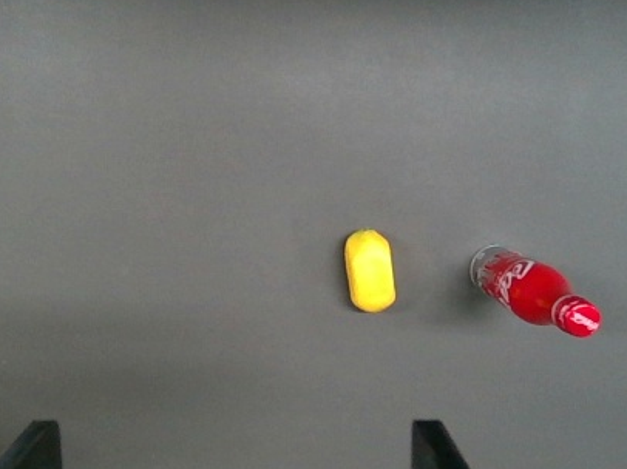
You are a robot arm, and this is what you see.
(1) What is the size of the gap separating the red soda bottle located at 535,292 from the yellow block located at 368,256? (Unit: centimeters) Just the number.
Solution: 8
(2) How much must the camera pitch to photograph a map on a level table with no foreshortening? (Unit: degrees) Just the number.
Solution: 9
